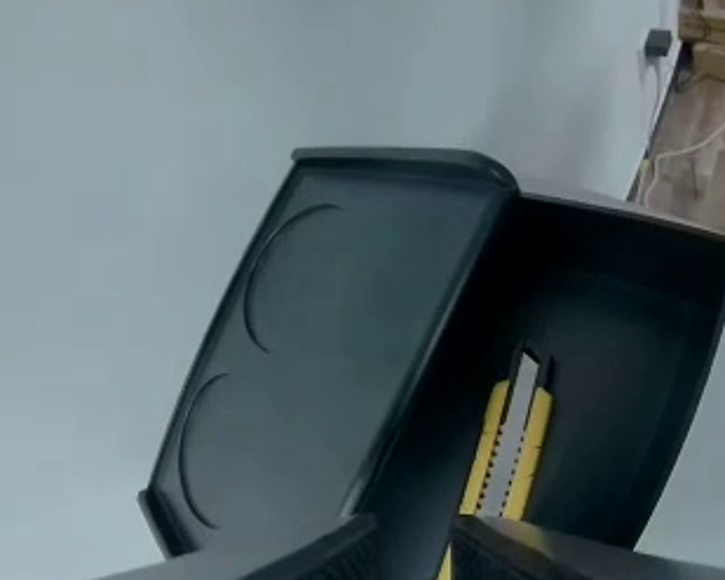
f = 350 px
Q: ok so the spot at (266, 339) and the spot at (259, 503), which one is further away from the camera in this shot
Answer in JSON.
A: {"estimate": "spot at (266, 339)"}
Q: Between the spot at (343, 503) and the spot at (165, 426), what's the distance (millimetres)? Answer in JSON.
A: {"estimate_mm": 147}
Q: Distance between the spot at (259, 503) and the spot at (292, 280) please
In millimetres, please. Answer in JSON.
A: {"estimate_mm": 97}
